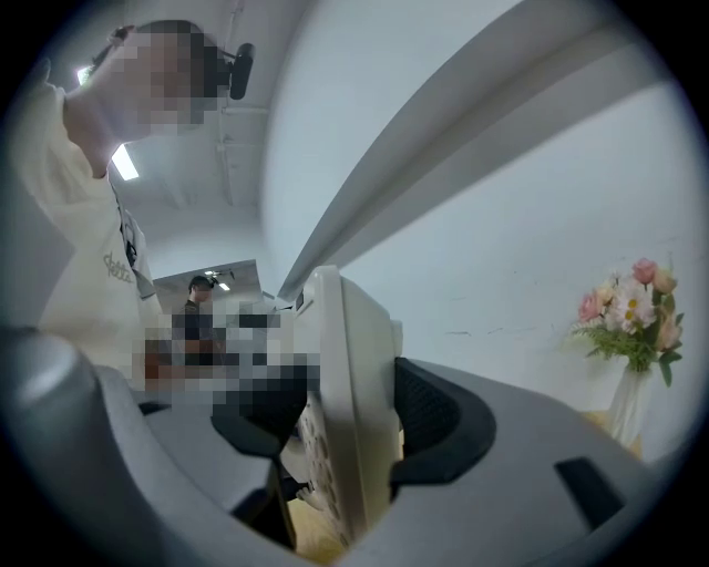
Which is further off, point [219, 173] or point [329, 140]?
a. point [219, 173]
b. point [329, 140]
a
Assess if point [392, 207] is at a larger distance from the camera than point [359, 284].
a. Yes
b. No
b
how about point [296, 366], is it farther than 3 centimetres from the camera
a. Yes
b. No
a
